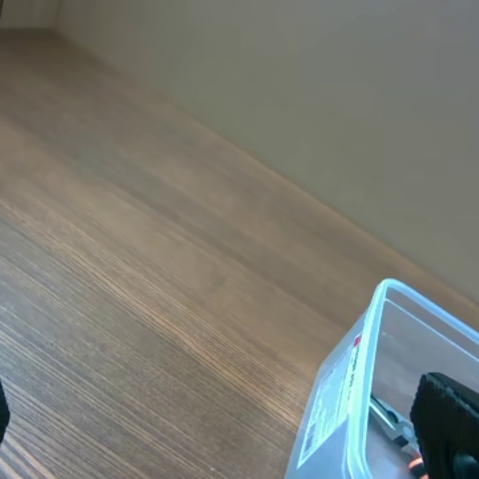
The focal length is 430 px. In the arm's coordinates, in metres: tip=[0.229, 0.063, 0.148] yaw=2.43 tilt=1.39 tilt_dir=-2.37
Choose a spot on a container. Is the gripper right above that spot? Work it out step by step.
Container: at (406, 341)
Going straight down, the gripper lands: below the picture
Error right in the picture ≈ 0.208 m
Error up in the picture ≈ 0.160 m
Picture right, in the arm's axes = (cos(yaw), sin(yaw)) = (cos(2.43), sin(2.43)) = (-0.757, 0.653)
Picture up, in the arm's axes = (-sin(yaw), cos(yaw)) = (-0.653, -0.757)
Move = error right × picture right + error up × picture up = 0.208 × (-0.757, 0.653) + 0.160 × (-0.653, -0.757) = (-0.262, 0.015) m
Target = tip + move = (0.229, 0.063) + (-0.262, 0.015) = (-0.033, 0.078) m
Length of the move = √((-0.262)² + 0.015²) = 0.262 m
Lined up (within 0.02 m)? 0.262 ≥ 0.02, so no
